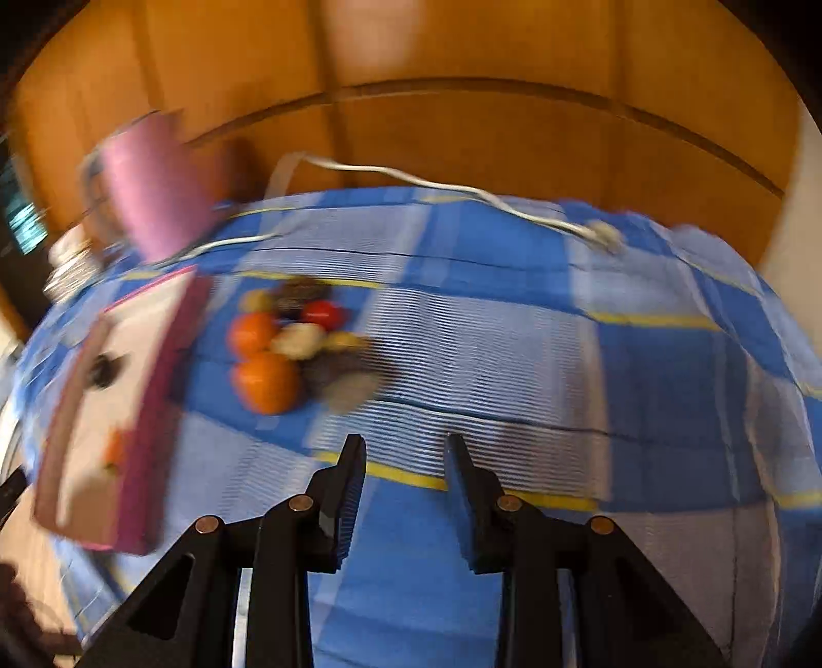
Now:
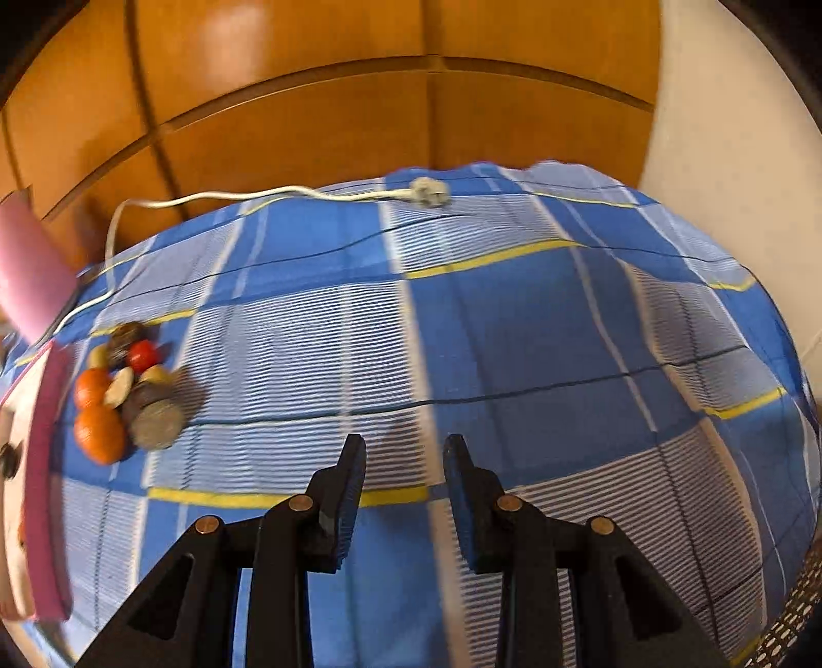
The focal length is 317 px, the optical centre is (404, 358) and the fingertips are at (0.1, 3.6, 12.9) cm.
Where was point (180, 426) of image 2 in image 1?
[366, 397]
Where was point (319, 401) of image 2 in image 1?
[512, 408]
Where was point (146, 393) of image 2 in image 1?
[349, 358]
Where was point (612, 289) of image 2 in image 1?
[735, 374]
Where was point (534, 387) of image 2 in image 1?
[670, 441]
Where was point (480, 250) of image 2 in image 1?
[649, 311]
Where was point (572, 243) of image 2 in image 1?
[717, 327]
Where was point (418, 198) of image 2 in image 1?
[595, 239]
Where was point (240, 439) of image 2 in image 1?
[437, 425]
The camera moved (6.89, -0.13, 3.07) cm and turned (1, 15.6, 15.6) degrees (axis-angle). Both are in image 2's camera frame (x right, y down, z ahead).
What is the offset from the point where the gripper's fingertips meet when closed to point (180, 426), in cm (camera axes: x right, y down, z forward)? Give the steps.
Same point in image 1: (366, 397)
Lens distortion: too large to triangulate
Depth by eye ≈ 15.3 cm
Right of the camera ≈ -13.5 cm
Down from the camera ≈ 4.1 cm
Offset = (right, down, depth) - fingertips = (-13.5, 4.1, 15.3) - (0.1, 3.6, 12.9) = (-13.6, 0.5, 2.4) cm
Is that point where the fingertips would close? no
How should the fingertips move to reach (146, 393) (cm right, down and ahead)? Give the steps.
Same point in image 1: (349, 358)
Lens distortion: too large to triangulate
Depth by eye ≈ 13.7 cm
Right of the camera ≈ -14.9 cm
Down from the camera ≈ 2.0 cm
Offset = (right, down, depth) - fingertips = (-14.9, 2.0, 13.7) - (0.1, 3.6, 12.9) = (-15.0, -1.6, 0.8) cm
Is that point where the fingertips would close? no
